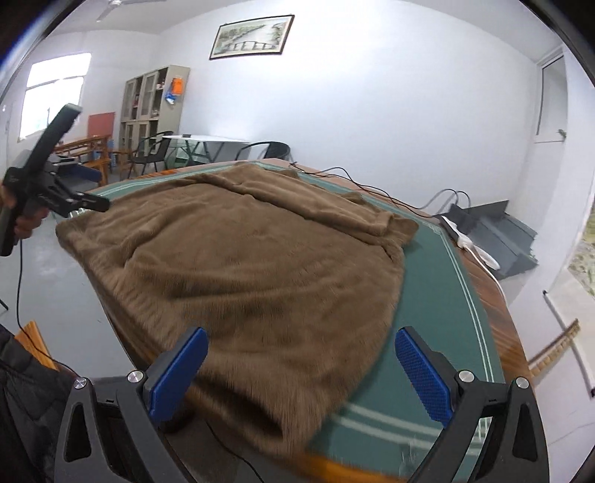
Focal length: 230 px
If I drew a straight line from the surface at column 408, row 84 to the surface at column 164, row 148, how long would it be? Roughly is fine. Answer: 2.8m
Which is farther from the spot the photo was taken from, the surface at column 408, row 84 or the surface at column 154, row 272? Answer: The surface at column 408, row 84
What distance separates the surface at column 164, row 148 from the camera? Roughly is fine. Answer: 2.2m
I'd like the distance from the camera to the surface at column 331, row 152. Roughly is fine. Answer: 2.1m
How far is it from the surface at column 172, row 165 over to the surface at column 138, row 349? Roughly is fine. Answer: 3.3m
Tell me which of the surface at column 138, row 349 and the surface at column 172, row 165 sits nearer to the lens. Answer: The surface at column 138, row 349
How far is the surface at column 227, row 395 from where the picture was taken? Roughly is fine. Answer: 0.1m
